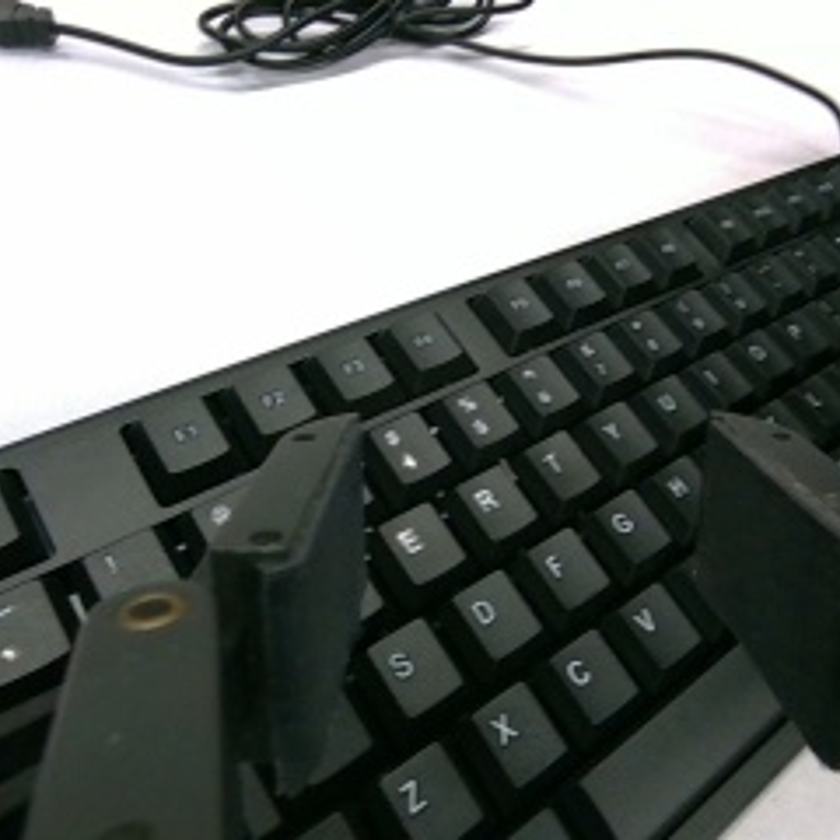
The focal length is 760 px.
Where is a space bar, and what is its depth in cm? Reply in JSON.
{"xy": [687, 750], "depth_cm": 14.1}
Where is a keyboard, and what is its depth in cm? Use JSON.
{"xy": [558, 712], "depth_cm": 14.0}
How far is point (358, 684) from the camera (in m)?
0.133
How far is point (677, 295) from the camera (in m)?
0.209
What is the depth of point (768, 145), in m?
0.312
